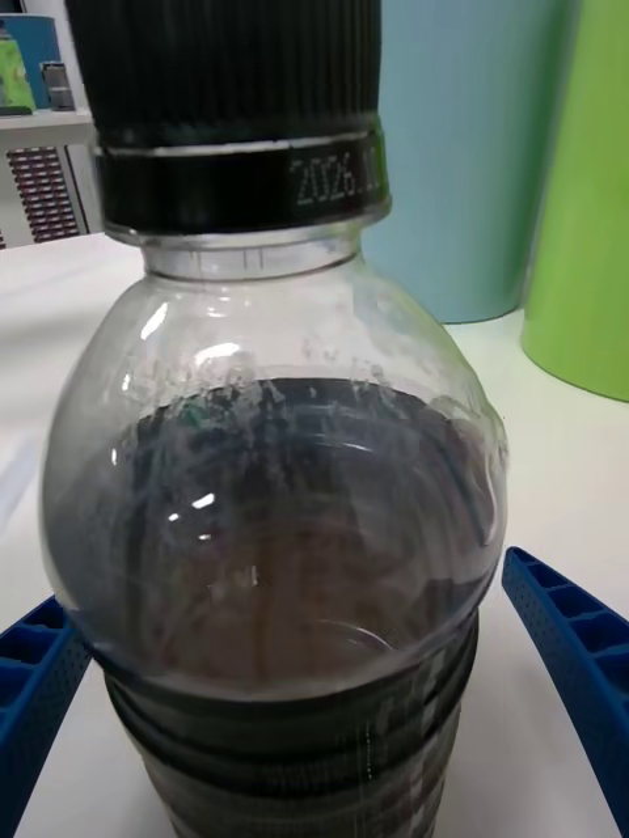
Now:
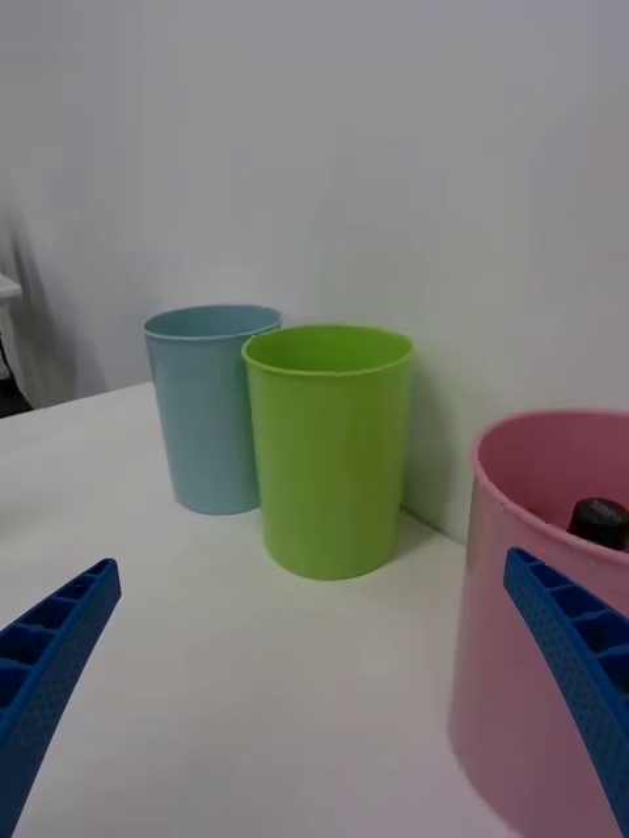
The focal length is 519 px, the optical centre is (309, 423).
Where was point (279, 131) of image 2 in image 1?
out of view
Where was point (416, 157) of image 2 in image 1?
out of view
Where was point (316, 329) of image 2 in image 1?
out of view
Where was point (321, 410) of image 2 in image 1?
out of view
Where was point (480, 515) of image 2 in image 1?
out of view
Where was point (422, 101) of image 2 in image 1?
out of view
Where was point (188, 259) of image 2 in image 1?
out of view
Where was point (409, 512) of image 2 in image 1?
out of view
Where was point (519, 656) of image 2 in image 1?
out of view
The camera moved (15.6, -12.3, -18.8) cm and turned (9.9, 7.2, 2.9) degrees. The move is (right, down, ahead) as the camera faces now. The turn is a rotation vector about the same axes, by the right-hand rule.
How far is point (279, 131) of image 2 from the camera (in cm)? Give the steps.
Match in image 1: out of view, so can't triangulate
Estimated depth ≈ 60.5 cm
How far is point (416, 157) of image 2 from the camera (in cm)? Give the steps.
Match in image 1: out of view, so can't triangulate
Estimated depth ≈ 47.4 cm
